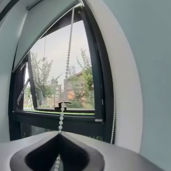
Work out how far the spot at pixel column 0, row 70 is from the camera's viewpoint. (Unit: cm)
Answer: 41.5
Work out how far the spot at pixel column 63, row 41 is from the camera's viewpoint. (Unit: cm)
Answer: 62.7
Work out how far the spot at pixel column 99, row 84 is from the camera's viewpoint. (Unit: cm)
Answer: 37.0
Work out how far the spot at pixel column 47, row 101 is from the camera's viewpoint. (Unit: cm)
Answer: 67.1
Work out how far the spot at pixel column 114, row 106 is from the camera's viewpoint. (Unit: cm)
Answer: 29.9
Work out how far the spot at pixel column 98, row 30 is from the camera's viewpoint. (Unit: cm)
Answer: 39.5
